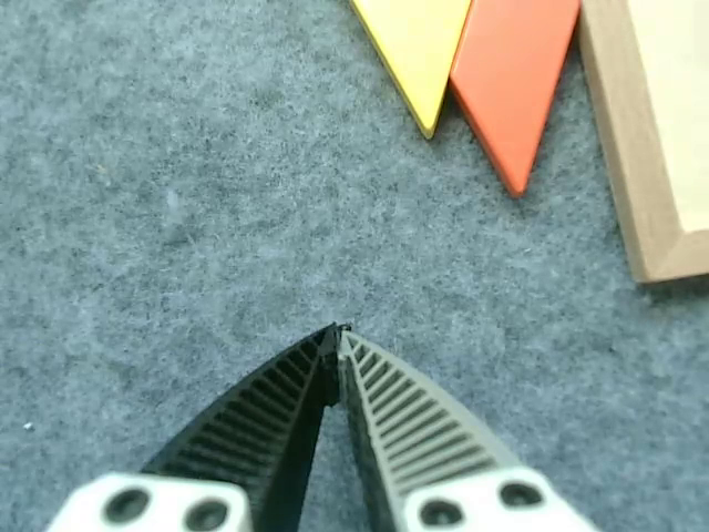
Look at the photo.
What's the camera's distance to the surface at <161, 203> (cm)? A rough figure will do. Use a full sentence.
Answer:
The surface at <161, 203> lies at roughly 14 cm from the camera.
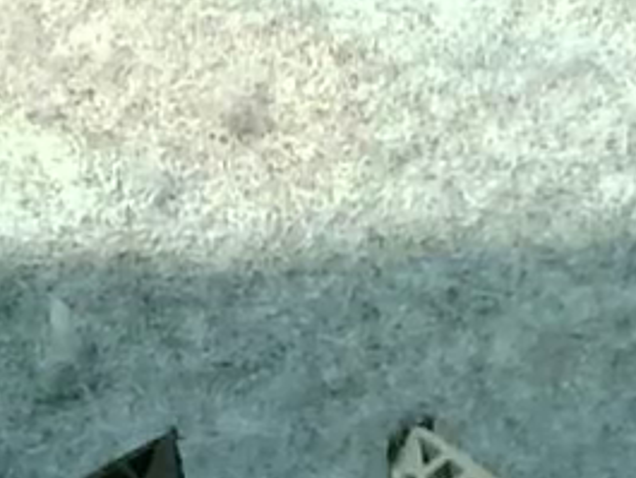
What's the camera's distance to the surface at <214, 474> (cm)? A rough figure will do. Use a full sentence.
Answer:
The surface at <214, 474> lies at roughly 15 cm from the camera.
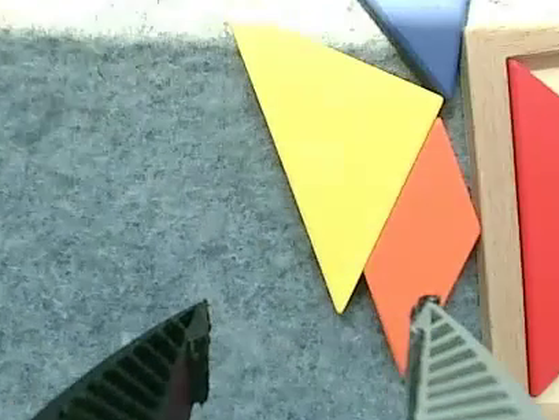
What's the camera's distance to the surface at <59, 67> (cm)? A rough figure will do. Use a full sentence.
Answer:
The surface at <59, 67> lies at roughly 19 cm from the camera.
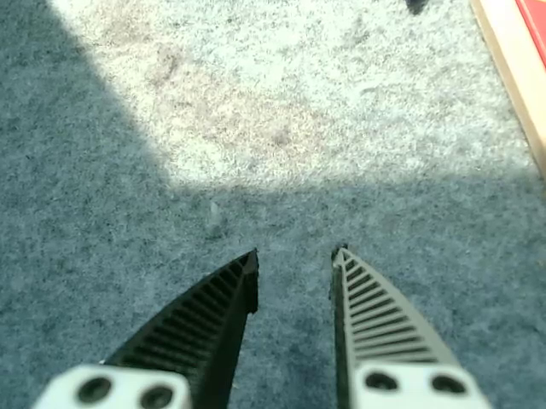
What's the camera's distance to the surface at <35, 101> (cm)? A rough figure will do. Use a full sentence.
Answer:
The surface at <35, 101> lies at roughly 20 cm from the camera.
